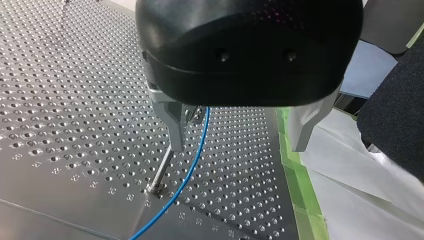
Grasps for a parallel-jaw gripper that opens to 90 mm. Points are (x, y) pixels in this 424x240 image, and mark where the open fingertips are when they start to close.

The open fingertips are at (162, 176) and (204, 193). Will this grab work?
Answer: No

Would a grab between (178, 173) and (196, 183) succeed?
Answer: Yes

